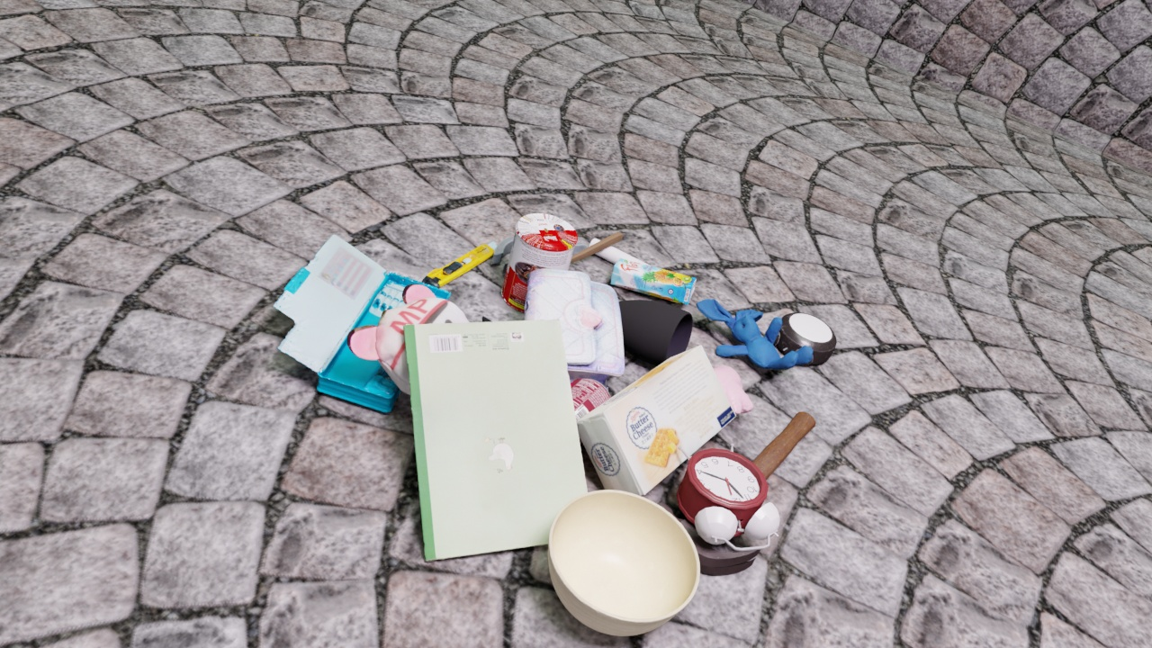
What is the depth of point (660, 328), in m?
1.107
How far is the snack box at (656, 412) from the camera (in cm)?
98.1
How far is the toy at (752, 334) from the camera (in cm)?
119.7
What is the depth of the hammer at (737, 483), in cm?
99.5
